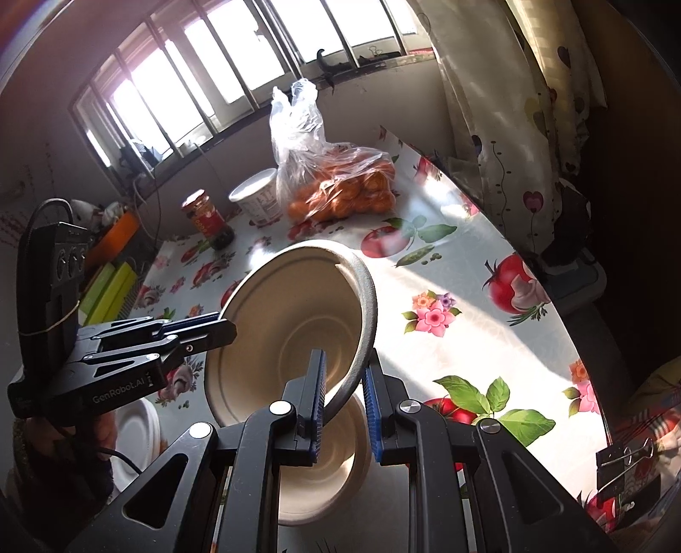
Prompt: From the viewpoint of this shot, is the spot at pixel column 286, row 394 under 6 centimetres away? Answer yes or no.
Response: no

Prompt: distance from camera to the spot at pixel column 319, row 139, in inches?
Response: I'd say 12.3 inches.

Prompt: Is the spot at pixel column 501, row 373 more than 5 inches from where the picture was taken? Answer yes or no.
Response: yes

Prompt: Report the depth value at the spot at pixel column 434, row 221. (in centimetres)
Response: Depth: 33.6 centimetres.

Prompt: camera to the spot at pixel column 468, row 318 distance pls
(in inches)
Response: Somewhere near 9.0 inches.

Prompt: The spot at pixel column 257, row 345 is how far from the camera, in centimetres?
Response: About 18.5 centimetres.

